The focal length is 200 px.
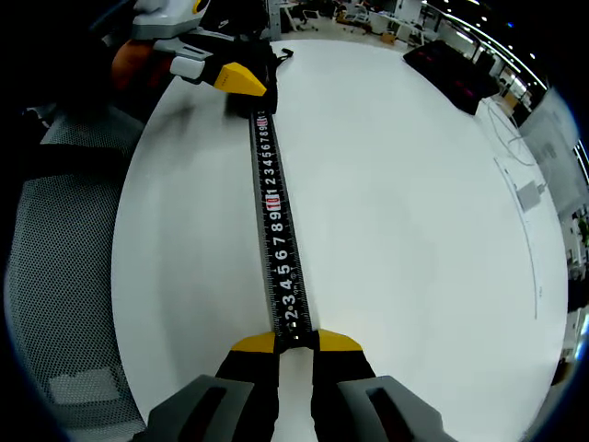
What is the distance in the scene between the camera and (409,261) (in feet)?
0.45

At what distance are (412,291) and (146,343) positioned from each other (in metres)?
0.23

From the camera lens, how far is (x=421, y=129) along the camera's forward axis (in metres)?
0.18

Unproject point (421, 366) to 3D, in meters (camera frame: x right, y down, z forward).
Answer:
(0.105, 0.109, 0.109)

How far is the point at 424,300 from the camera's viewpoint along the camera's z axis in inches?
4.97

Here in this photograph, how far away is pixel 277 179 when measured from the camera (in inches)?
5.53

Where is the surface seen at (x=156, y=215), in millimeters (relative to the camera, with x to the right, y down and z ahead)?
(-135, -18, 154)

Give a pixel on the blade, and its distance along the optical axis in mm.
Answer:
[273, 239], 124 mm

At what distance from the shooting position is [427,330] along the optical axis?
0.12m

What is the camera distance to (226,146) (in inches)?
6.90

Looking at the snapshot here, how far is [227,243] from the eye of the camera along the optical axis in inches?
5.66

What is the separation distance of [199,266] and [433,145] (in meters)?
0.28

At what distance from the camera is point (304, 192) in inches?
6.06

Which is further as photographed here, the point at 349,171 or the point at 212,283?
the point at 349,171

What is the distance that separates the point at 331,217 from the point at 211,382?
0.13 metres

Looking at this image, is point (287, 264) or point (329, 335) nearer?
point (329, 335)

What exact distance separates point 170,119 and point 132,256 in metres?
0.20

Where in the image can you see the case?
(271, 91)

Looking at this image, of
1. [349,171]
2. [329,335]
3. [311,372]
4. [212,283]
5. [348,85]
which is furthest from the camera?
[348,85]
